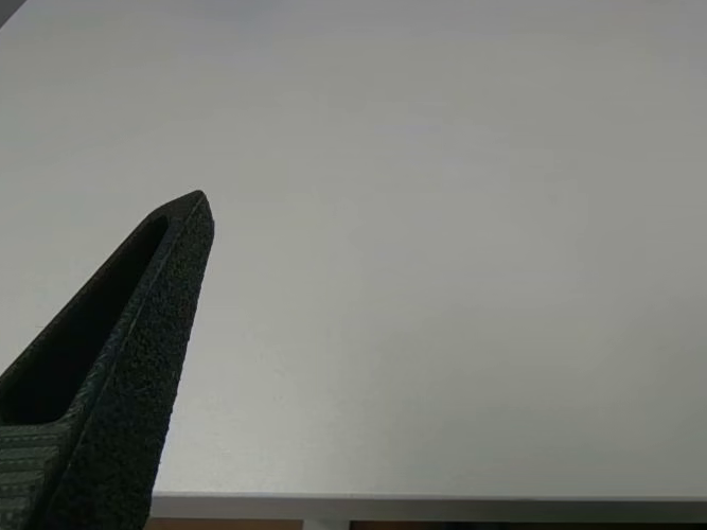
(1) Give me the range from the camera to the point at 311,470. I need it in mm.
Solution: Close to 228 mm.
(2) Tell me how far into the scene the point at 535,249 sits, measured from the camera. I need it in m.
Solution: Roughly 0.281 m from the viewpoint.
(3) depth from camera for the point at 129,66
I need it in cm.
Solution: About 40.7 cm from the camera.
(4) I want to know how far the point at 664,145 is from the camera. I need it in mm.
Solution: 318 mm.
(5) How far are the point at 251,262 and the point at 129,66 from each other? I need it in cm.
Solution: My estimate is 18.4 cm.
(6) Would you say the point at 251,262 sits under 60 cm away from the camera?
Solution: yep
